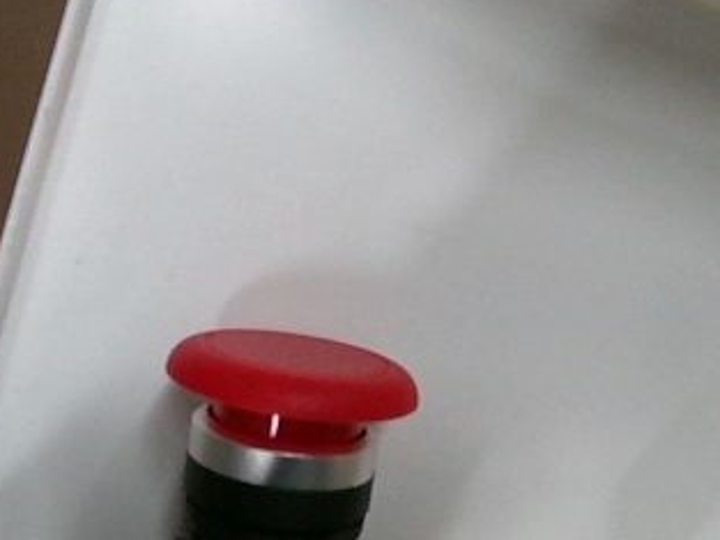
Q: How far apart, point to point, are the surface at 383,226 and the open white drawer seen at 49,228? [mm]
A: 56
Q: What is the distance between the camera and the open white drawer seen at 49,228? [mm]
A: 145
Q: Of the surface at 12,224 and the surface at 617,256, which sits deeper in the scene?
A: surface at 617,256
Q: What distance is the surface at 429,538 from the camera at? [mm]
A: 165
Q: The surface at 456,352 is how far from the camera? [mm]
A: 163
Q: distance from camera to the surface at 682,127? [mm]
A: 166
Q: How far does the surface at 410,334 lie from the point of view of this shot? [mm]
A: 161
Q: please estimate depth for the surface at 383,226
[mm]
A: 158
